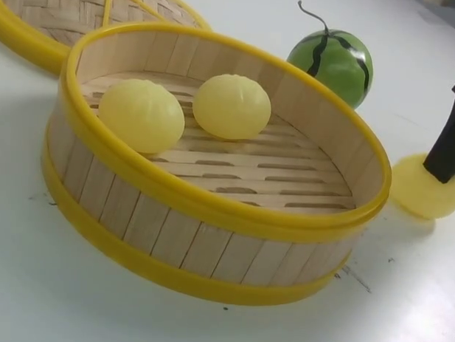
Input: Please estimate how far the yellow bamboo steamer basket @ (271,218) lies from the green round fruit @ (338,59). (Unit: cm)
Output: That's roughly 24.9 centimeters.
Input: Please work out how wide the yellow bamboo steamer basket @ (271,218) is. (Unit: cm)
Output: It's about 19.4 centimeters across.
